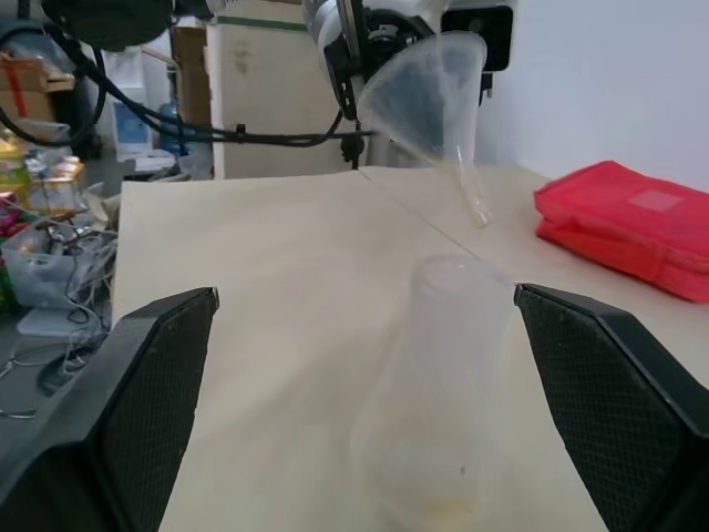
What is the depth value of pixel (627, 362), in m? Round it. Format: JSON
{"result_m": 0.06}
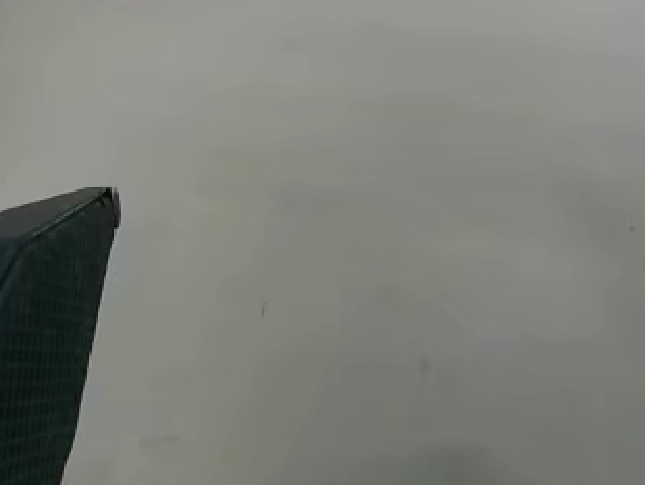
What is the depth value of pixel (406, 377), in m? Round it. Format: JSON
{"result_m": 0.14}
